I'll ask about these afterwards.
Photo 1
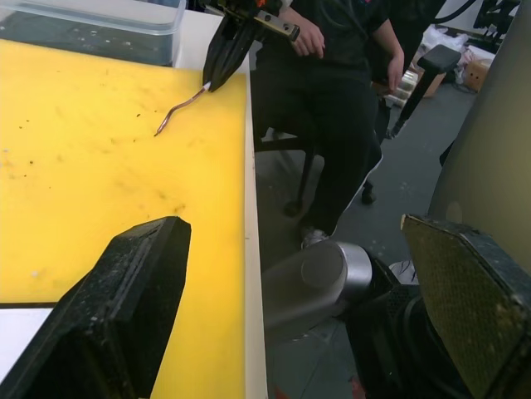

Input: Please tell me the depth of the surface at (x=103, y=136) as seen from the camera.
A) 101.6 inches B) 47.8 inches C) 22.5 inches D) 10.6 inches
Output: D)
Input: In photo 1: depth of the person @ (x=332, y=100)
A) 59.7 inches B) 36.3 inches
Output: B)
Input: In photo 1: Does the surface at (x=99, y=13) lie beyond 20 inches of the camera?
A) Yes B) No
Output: B)
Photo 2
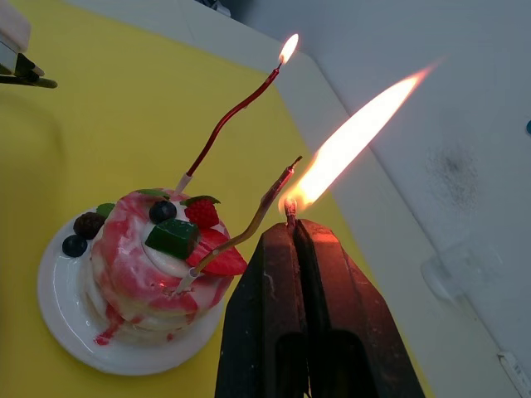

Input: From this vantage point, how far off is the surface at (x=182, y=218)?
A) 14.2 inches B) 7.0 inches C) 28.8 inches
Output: B)
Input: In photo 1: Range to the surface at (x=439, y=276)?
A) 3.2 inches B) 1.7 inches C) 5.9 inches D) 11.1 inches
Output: A)
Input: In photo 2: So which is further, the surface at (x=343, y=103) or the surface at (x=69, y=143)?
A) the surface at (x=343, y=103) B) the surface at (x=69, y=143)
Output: A)
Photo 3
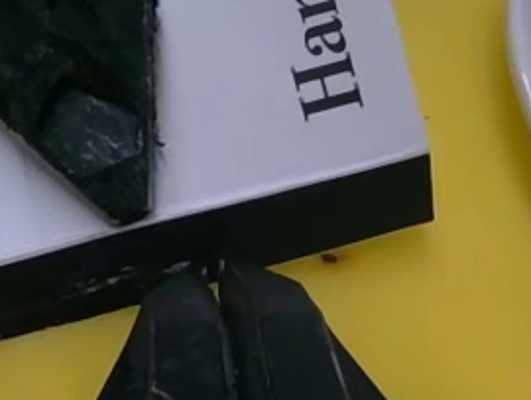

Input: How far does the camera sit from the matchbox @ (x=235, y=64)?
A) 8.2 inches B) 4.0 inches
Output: B)
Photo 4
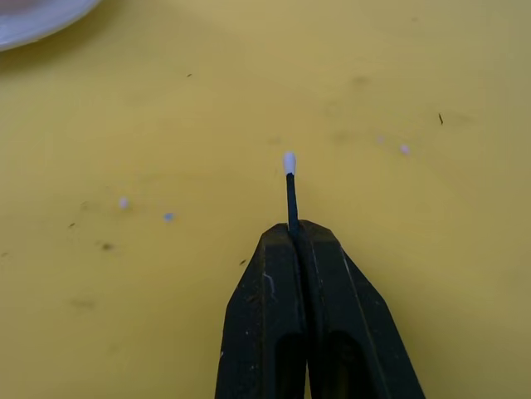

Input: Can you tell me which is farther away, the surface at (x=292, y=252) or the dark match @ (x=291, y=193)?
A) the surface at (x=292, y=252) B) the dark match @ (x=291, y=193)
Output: B)
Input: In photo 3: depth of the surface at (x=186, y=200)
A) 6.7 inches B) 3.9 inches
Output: B)
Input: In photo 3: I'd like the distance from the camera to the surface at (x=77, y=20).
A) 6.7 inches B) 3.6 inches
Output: B)
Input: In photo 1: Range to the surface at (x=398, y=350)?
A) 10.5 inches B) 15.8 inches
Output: A)
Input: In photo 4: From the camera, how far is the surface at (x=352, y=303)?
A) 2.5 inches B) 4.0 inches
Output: A)
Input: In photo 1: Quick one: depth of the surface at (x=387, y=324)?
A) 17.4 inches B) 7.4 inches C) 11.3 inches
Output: C)
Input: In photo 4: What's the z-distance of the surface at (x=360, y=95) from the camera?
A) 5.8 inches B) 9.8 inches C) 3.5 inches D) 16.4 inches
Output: A)
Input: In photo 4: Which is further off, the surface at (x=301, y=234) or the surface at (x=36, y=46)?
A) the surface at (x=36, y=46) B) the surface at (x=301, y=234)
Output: A)
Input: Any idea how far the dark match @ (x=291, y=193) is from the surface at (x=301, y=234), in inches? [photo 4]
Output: 1.1 inches.
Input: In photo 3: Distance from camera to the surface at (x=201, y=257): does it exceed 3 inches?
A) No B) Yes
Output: B)
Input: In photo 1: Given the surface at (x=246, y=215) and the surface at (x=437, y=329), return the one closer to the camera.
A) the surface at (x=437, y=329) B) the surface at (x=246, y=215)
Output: A)
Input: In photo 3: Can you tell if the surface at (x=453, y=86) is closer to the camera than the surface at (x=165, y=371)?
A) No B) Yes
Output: A)
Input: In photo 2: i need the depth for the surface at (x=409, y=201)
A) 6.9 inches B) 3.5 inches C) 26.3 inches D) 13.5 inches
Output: C)
